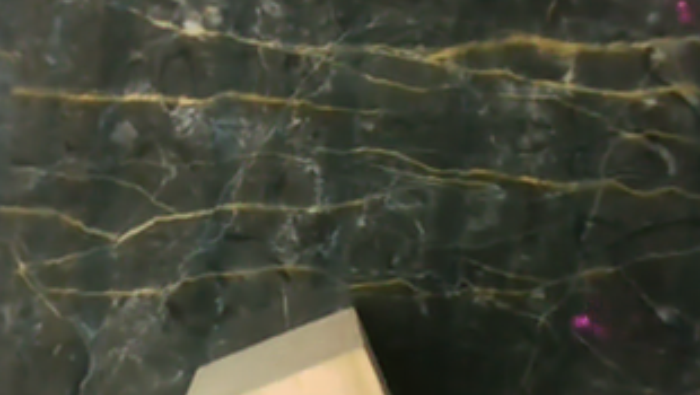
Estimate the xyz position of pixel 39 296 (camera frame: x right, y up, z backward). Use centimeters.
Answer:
(-10.5, -3.4, -34.0)

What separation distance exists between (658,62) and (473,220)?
80 mm

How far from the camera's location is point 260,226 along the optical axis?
342 mm

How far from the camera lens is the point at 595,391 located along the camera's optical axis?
0.353m

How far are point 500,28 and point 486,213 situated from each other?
0.202 feet

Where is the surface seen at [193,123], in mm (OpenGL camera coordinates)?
(-53, 25, -338)

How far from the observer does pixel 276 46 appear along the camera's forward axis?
33.7cm

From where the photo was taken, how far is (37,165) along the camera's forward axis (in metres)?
0.336

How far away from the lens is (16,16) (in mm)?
332

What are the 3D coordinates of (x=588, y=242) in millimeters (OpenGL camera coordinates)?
(79, -15, -348)

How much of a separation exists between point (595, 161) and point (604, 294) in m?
0.045

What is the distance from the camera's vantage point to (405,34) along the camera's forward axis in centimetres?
34.0

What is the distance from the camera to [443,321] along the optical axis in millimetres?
348

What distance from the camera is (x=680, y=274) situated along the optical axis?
1.151ft

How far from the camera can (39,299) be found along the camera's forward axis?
34.0cm

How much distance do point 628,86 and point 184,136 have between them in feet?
0.486

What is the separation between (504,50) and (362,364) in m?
0.120

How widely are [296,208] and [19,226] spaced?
9.4 centimetres
